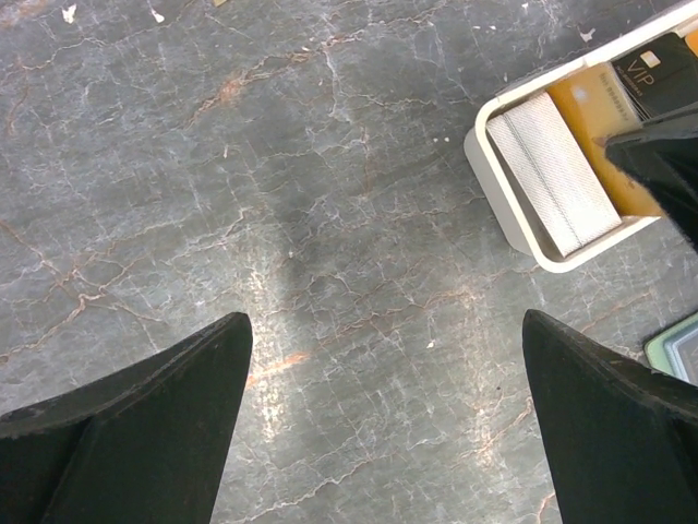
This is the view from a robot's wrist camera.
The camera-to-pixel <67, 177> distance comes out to 11.3 in.
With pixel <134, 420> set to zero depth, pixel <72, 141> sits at 7.9 in.
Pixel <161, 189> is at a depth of 11.4 in.
